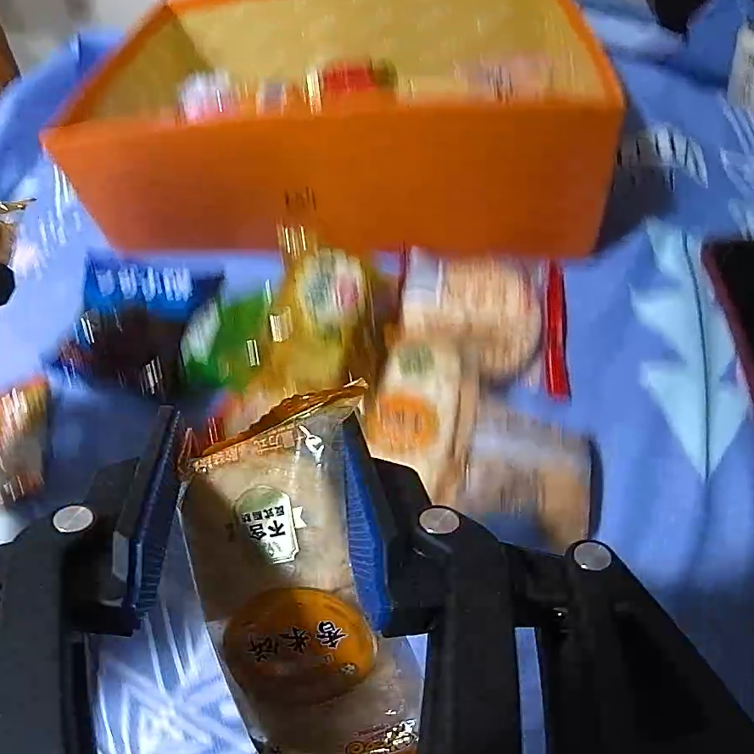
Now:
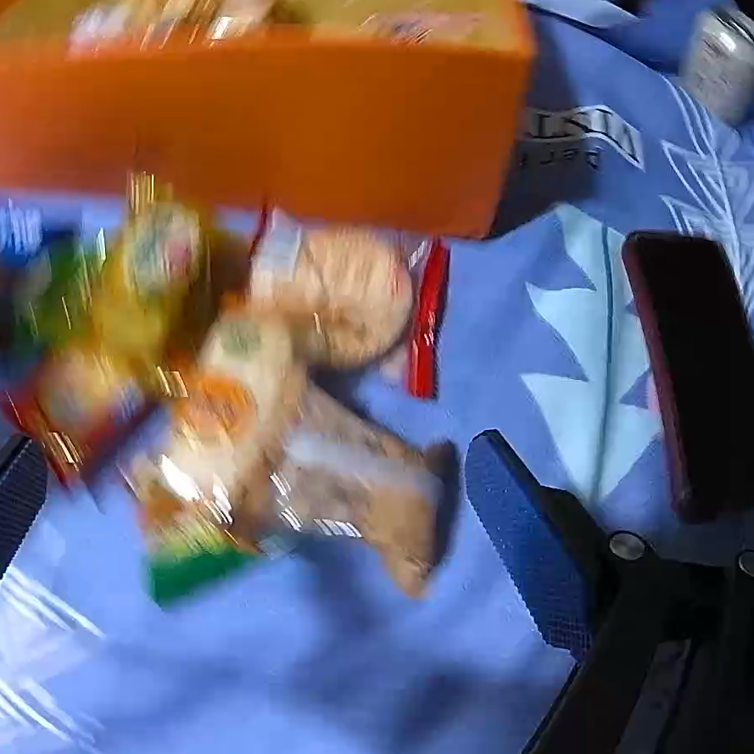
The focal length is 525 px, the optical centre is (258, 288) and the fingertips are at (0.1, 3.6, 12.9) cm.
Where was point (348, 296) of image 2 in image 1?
[489, 318]
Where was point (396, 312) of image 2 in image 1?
[531, 327]
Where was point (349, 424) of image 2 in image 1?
[517, 423]
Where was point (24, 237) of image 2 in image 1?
[176, 291]
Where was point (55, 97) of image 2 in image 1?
[184, 161]
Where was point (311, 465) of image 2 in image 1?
[493, 459]
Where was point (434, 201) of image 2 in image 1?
[547, 230]
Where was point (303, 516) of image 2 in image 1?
[491, 501]
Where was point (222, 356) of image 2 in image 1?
[401, 377]
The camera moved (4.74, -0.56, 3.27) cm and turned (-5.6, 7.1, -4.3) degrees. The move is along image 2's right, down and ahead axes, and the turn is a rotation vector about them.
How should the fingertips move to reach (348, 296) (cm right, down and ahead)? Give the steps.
In image 1: (489, 318)
Lens distortion: too large to triangulate
Depth ≈ 24.0 cm
Right of the camera = (x − centre x) × depth ÷ focal length = (348 − 258) × 24.0 ÷ 525 = 4.1 cm
Down from the camera = (y − centre y) × depth ÷ focal length = (296 − 288) × 24.0 ÷ 525 = 0.4 cm
Offset = (right, down, depth) − fingertips = (4.1, 0.4, 24.0) − (0.1, 3.6, 12.9) = (4.0, -3.2, 11.1) cm
Between the fingers? no
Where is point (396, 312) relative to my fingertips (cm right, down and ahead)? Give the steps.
In image 1: (531, 327)
Lens distortion: too large to triangulate
Depth ≈ 23.4 cm
Right of the camera ≈ 6.3 cm
Down from the camera ≈ 1.1 cm
Offset = (right, down, depth) − fingertips = (6.3, 1.1, 23.4) − (0.1, 3.6, 12.9) = (6.2, -2.5, 10.5) cm
Between the fingers? no
